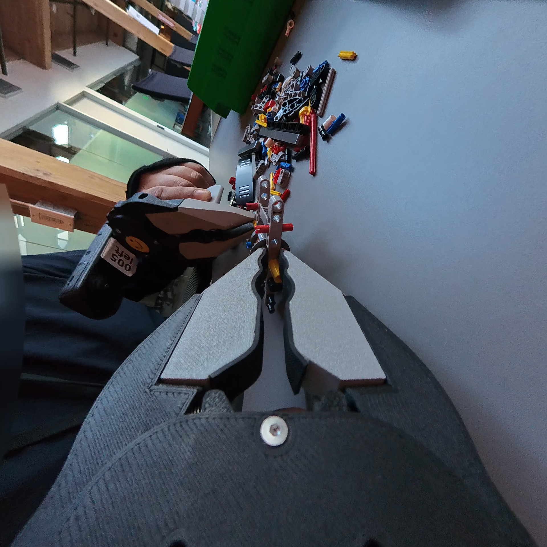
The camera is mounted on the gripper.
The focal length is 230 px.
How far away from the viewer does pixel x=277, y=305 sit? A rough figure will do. 0.19m
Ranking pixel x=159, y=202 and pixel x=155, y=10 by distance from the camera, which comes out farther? pixel x=155, y=10
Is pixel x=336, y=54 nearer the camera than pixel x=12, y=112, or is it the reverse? pixel x=336, y=54
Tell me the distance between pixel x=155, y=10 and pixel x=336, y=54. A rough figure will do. 6.67m
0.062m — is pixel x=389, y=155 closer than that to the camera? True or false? false
